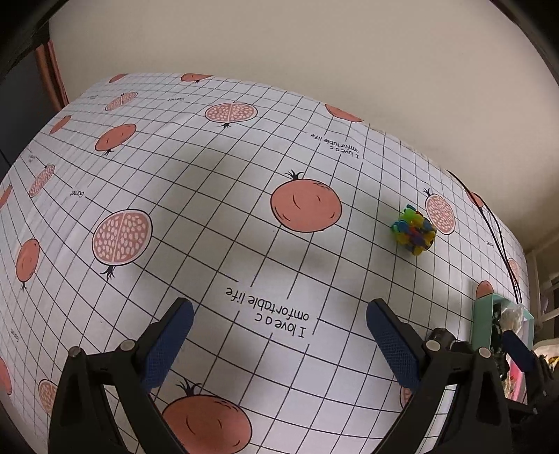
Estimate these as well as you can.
As seen in the photo, which lies farther from the camera: the surface at x=154, y=335 or the surface at x=343, y=152? Return JSON. Answer: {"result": "surface at x=343, y=152"}
How much distance separates the camera from the surface at x=418, y=133, in centimetres? Return JSON. Answer: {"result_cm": 29.9}
For this photo, is the surface at x=212, y=407 or the surface at x=335, y=185 closer to the camera? Return JSON. Answer: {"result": "surface at x=212, y=407"}
i need the depth for the surface at x=401, y=319
I need it in centimetres. Return JSON. Answer: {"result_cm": 16.4}
how far apart the surface at x=335, y=185 and the surface at x=343, y=152
I need it in centimetres. Return JSON. Answer: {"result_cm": 6.3}
